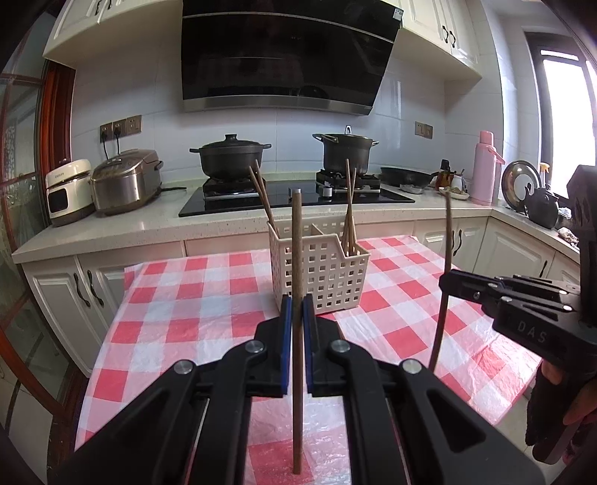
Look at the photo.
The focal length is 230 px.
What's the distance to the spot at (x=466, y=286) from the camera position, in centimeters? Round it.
13 centimeters
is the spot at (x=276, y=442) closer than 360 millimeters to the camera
yes
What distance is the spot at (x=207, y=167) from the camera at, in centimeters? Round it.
71 centimeters
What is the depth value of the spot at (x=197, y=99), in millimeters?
771 millimeters
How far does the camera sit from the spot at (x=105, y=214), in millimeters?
630 millimeters
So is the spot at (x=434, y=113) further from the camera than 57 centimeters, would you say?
yes
